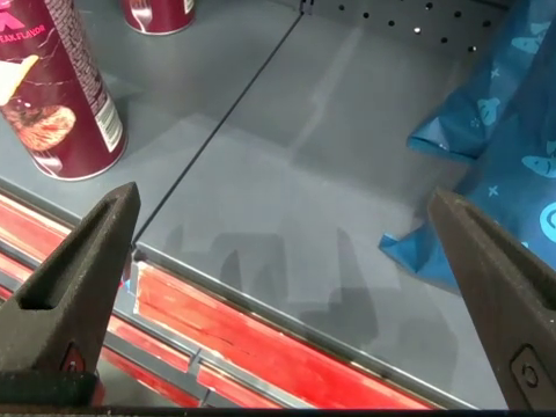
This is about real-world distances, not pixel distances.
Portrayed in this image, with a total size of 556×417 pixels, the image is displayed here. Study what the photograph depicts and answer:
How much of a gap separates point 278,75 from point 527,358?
313mm

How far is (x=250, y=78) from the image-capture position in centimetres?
34.4

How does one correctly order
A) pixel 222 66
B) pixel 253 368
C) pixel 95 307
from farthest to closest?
pixel 222 66 → pixel 253 368 → pixel 95 307

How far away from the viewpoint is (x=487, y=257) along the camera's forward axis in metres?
0.09

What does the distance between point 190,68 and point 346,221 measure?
203 mm

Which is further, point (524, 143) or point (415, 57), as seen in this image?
point (415, 57)

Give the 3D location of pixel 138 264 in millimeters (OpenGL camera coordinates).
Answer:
(-89, -36, -236)

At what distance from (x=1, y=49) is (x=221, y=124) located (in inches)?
6.46

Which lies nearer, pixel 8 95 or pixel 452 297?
pixel 8 95

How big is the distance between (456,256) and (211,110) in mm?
253

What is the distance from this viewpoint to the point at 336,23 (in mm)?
396

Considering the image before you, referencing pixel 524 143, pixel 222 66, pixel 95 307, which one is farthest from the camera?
pixel 222 66

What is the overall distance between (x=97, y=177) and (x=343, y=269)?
0.18m

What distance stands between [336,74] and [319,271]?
203 millimetres

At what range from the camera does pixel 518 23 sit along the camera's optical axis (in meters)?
0.24

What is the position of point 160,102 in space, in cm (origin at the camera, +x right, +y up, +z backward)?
(-10.0, 9.0, -31.6)

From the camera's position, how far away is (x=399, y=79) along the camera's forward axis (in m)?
0.36

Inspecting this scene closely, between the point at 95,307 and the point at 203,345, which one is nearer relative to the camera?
the point at 95,307

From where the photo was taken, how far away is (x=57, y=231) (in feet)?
0.80

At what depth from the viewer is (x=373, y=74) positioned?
36.2cm

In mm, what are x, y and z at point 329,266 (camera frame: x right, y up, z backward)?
(32, -38, -246)

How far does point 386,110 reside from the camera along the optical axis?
336 mm

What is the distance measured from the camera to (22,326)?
0.07 metres
